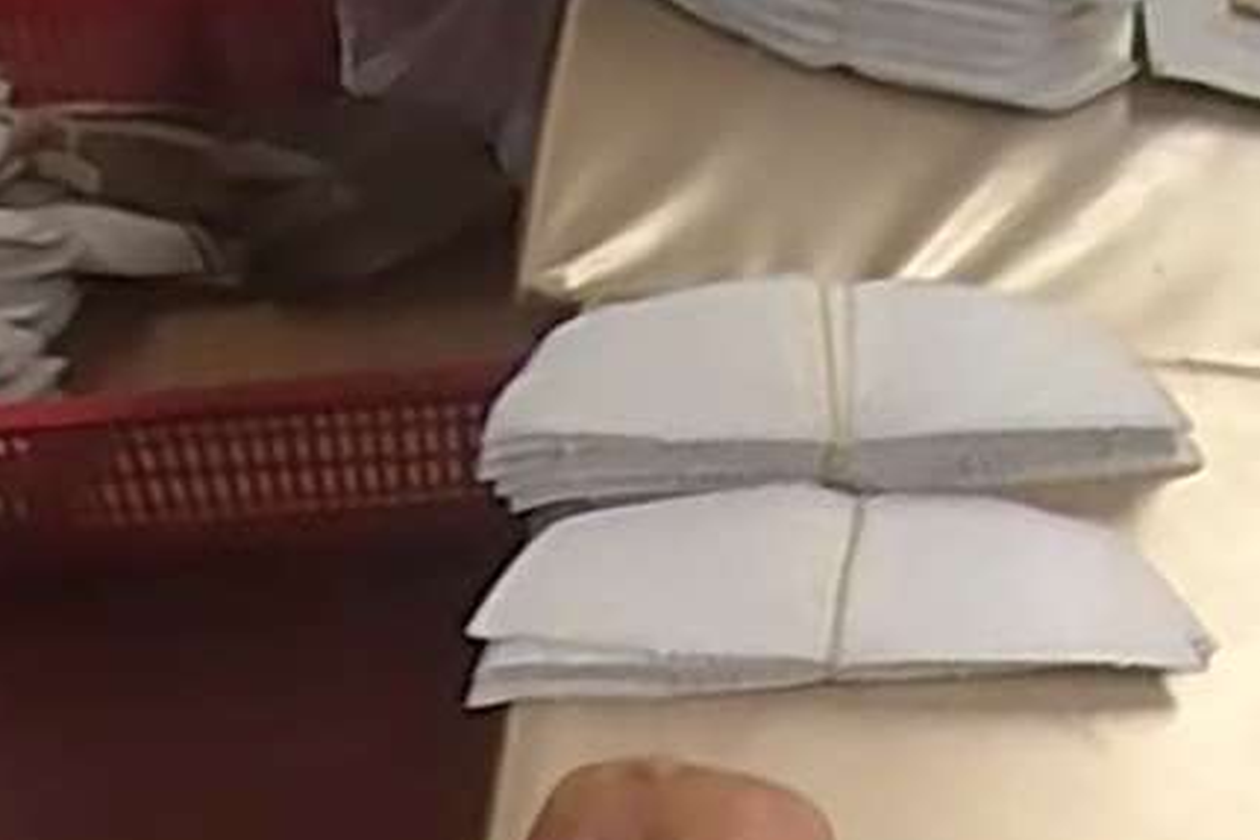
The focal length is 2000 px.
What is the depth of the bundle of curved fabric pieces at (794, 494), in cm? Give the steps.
Opposite edges: (482, 480), (1200, 451)
Actual span ≈ 21.0 cm
Apparent span = √((1200 − 482)² + (480 − 451)²) = 719 px
Depth = focal length × actual span / apparent span = 2000 × 21.0 / 719 = 58.4 cm
